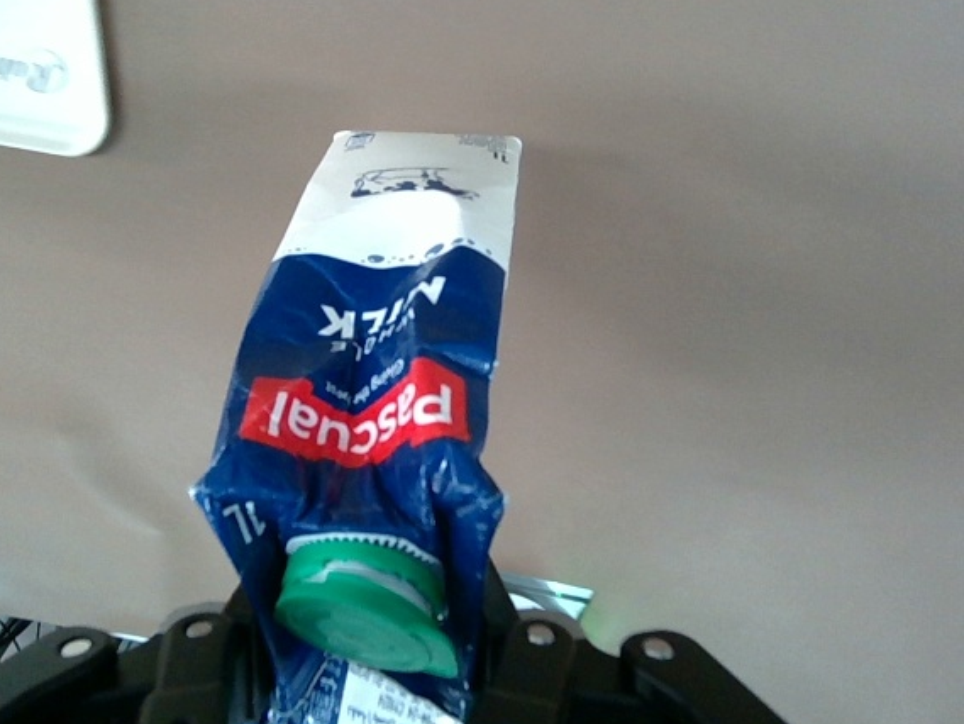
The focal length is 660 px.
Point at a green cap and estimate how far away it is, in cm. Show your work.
Location: (363, 601)
Edges: (283, 583), (436, 621)
Apparent size = √((436 - 283)² + (621 - 583)²) = 158 px
Real size ≈ 2.9 cm
Depth = focal length · real size / apparent size = 660 · 2.9 / 158 = 12.1 cm
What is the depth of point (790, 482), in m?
0.542
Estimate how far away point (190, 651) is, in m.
0.107
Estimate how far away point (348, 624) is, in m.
0.117
